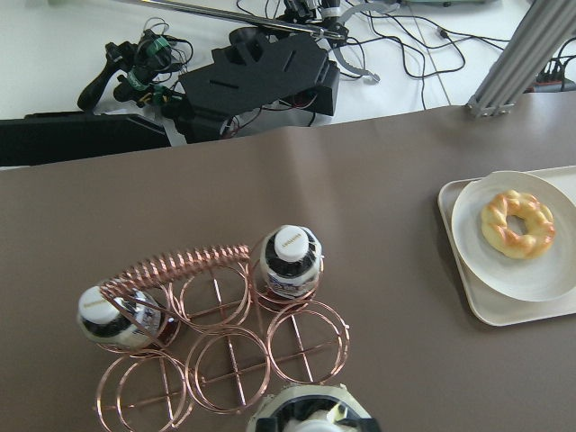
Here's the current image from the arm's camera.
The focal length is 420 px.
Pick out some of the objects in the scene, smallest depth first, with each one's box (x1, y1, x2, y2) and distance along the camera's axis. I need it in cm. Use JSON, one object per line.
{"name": "bottle with white cap", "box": [260, 225, 321, 300], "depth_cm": 38.0}
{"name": "bottle with white cap", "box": [77, 286, 163, 351], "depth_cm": 39.3}
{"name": "copper wire bottle rack", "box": [95, 245, 350, 432], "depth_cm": 55.7}
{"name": "beige tray", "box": [438, 166, 576, 326], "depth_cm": 57.8}
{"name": "white plate", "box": [452, 171, 576, 302], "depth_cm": 59.4}
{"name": "ring-shaped bread", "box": [482, 190, 555, 259], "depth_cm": 60.5}

